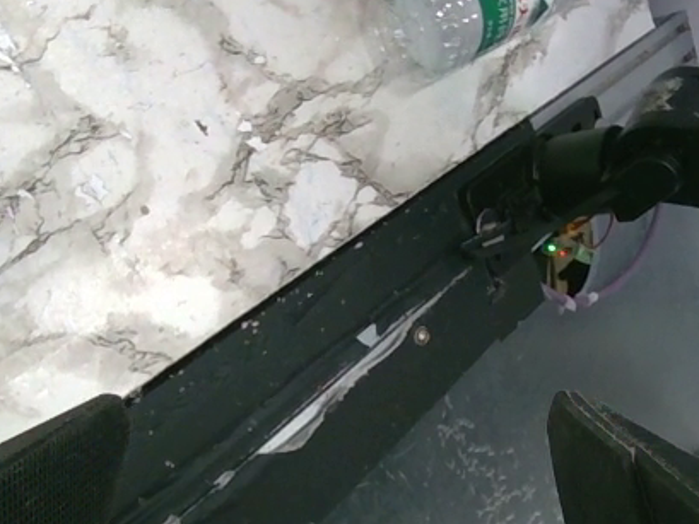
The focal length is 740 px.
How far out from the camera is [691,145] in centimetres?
44.2

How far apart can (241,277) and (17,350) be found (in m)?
0.116

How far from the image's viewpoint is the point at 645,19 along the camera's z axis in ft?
2.311

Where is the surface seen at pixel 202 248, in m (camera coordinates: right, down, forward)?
(-0.072, -0.006, 0.372)

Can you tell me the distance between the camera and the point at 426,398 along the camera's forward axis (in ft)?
1.554

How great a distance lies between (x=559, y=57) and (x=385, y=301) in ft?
0.921

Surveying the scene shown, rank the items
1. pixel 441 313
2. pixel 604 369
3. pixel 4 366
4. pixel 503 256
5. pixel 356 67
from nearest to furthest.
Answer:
1. pixel 4 366
2. pixel 356 67
3. pixel 441 313
4. pixel 503 256
5. pixel 604 369

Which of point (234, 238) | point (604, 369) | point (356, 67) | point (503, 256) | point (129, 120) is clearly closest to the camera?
point (129, 120)

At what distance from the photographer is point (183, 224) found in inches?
14.39

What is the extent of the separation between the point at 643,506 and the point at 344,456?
0.339m

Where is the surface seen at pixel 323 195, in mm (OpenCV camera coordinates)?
(-14, -37, 427)

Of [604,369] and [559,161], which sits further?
[604,369]

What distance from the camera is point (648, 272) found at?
68.7 centimetres

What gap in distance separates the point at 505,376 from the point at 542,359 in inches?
1.94

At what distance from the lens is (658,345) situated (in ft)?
2.293

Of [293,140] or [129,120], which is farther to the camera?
[293,140]

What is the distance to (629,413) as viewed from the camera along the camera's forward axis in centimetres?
65.8

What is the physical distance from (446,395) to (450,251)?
9.6cm

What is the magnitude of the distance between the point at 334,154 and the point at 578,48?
11.72 inches

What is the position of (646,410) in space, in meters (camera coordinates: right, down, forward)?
(0.282, 0.141, 0.682)

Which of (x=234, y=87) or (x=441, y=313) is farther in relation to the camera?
(x=441, y=313)

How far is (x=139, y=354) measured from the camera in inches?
13.62

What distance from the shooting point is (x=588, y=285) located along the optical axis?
23.86 inches
